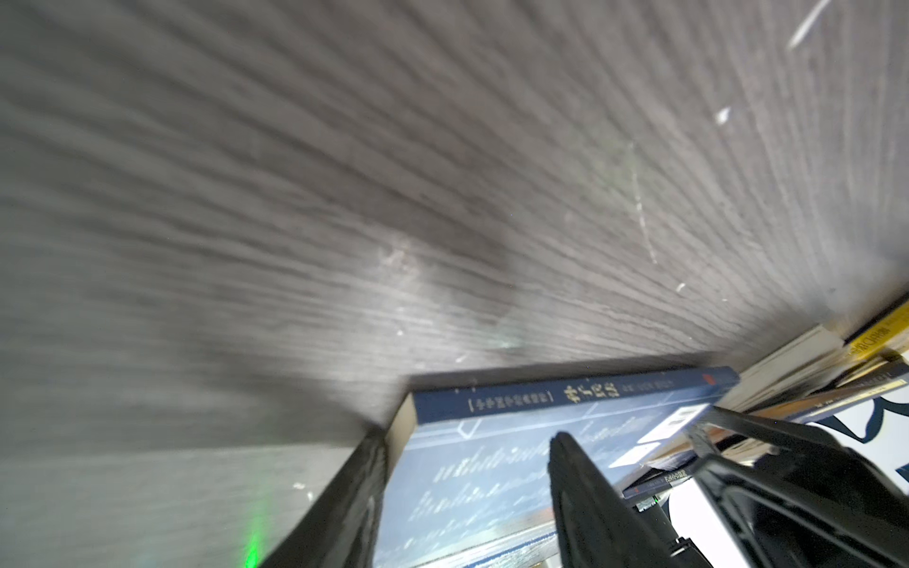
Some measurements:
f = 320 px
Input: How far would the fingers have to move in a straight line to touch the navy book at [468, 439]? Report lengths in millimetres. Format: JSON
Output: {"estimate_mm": 7}
